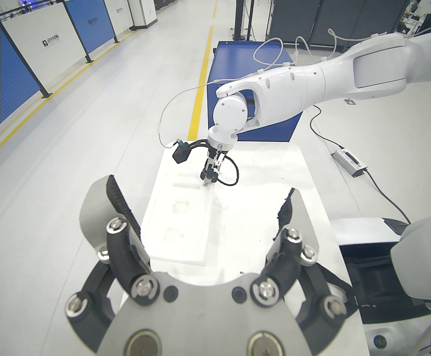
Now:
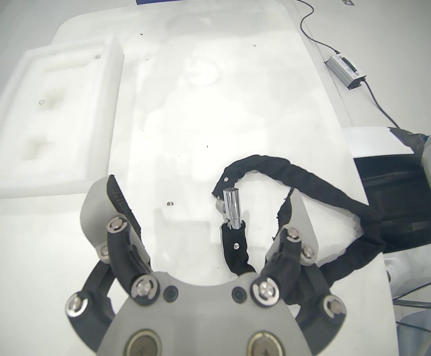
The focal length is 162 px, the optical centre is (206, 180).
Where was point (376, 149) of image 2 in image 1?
[372, 238]
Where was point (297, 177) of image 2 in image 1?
hidden
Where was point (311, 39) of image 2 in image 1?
[319, 136]
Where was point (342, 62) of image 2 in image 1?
[345, 156]
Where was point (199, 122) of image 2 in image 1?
[256, 226]
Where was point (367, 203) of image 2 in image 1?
[350, 283]
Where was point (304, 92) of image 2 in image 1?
[313, 212]
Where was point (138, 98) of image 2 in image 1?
[222, 207]
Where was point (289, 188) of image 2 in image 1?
hidden
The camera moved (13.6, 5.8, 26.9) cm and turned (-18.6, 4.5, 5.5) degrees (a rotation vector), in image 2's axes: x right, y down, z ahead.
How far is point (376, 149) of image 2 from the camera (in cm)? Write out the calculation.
Same point in image 1: (372, 238)
Lens distortion: too large to triangulate
Depth by eye ~ 51.7 cm
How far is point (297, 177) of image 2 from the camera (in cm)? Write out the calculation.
Same point in image 1: hidden, so can't triangulate
Depth by eye ~ 22.2 cm
